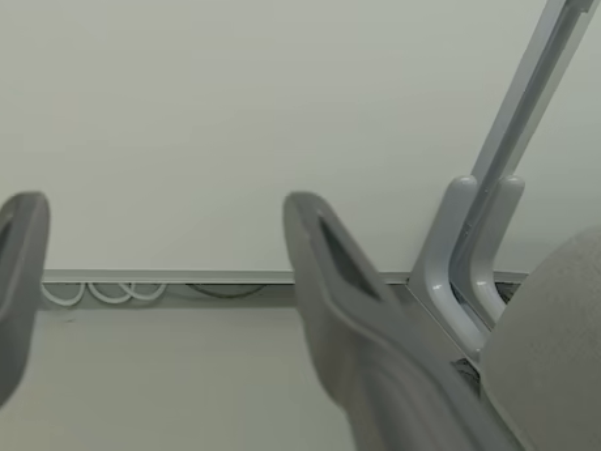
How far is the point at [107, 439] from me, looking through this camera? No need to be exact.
67 cm
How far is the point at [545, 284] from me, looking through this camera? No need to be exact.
68 cm
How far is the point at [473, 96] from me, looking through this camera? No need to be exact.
81 cm
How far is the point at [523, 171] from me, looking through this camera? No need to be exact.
93 cm
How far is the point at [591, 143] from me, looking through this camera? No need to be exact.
94 cm
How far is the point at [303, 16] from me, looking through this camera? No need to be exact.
67 cm
